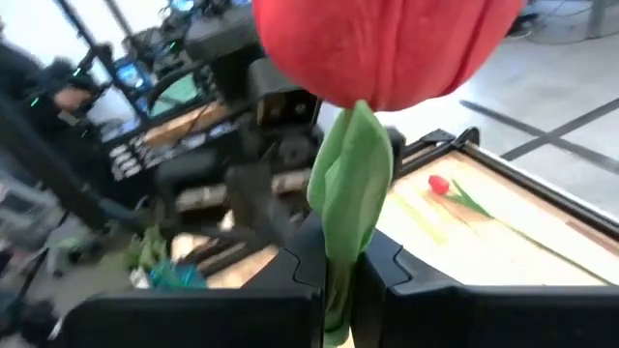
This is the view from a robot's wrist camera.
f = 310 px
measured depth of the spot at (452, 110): 238 cm.
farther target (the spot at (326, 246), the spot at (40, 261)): The spot at (40, 261).
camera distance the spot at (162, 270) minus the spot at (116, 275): -168 cm.
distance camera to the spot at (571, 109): 196 cm.
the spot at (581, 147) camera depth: 171 cm.
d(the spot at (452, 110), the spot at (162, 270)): 235 cm.
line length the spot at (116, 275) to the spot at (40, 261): 99 cm.
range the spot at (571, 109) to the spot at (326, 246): 255 cm.
